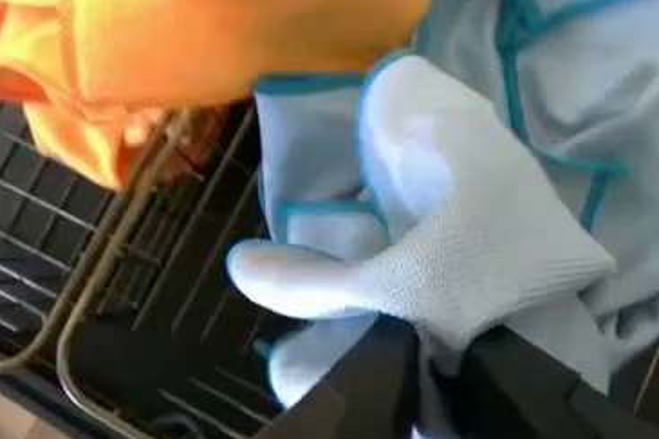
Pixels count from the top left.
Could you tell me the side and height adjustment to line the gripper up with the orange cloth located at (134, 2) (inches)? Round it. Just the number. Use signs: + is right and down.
-4, -2
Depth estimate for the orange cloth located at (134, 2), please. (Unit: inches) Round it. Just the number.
9
